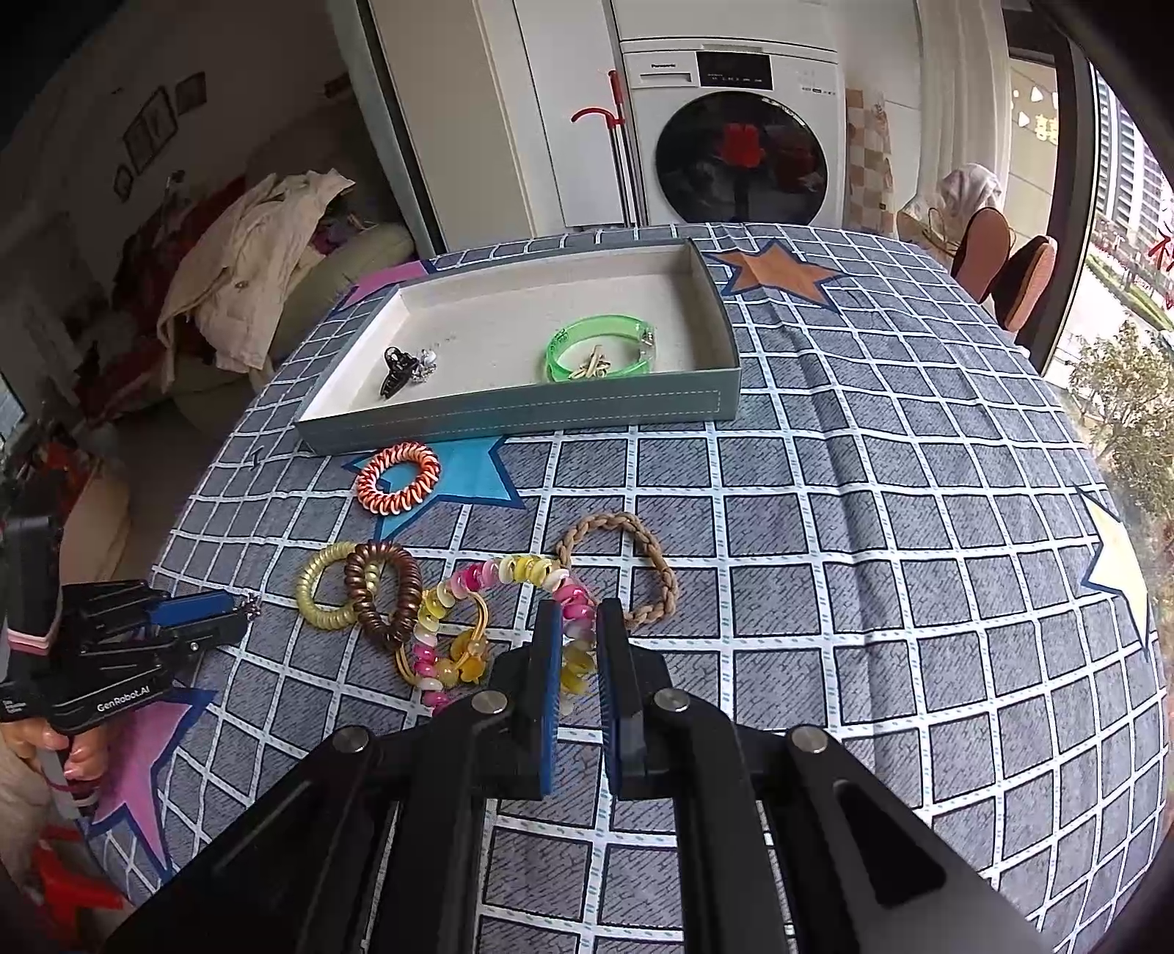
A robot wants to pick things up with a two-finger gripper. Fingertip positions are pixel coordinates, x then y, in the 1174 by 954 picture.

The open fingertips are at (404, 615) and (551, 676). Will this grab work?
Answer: No

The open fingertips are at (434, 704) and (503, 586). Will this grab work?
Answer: Yes

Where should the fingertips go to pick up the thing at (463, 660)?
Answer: [[419, 715], [519, 575]]

